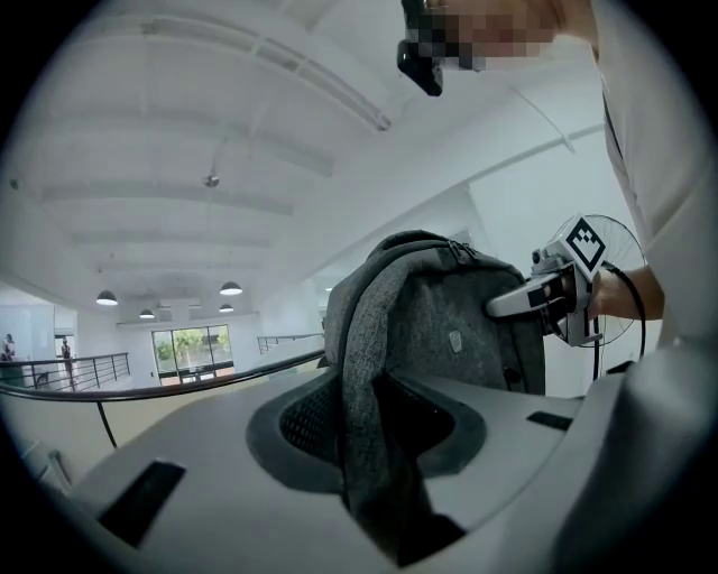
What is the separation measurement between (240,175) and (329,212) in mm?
1646

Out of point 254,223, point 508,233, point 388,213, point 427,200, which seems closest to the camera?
point 508,233

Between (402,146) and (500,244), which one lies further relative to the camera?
(402,146)

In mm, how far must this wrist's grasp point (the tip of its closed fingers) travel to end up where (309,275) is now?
3346

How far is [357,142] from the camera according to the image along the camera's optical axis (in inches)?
82.79

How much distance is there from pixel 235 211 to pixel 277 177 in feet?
4.048

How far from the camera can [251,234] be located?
12.393 feet

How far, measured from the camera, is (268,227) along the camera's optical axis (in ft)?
12.209

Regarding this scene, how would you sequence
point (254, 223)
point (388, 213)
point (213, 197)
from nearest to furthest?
point (388, 213), point (213, 197), point (254, 223)

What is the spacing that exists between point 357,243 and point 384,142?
4.692 ft

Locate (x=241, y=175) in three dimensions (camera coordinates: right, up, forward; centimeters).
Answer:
(-196.3, 180.7, 215.0)

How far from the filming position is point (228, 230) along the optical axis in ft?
10.703

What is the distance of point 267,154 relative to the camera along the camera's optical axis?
1.783m

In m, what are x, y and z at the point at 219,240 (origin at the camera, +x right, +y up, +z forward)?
(-3.480, 1.098, 3.369)

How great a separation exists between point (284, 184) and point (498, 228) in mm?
3268

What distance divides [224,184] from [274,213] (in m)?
1.210

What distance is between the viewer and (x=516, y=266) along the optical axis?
109.0cm

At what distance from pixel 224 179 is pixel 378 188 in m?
2.550

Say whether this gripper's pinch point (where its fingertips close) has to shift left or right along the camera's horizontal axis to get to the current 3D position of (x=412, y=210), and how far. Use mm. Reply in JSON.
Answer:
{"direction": "right", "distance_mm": 544}

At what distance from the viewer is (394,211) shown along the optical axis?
1.821 m

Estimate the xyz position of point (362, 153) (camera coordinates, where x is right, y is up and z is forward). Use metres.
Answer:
(0.022, 1.908, 2.077)

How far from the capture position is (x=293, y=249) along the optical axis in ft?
11.742

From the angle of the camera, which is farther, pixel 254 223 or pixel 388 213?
pixel 254 223

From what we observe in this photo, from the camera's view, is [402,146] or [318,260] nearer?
[402,146]

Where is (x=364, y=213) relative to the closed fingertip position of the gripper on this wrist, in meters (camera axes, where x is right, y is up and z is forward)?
(0.027, 1.000, 2.023)

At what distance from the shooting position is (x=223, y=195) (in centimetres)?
239.7
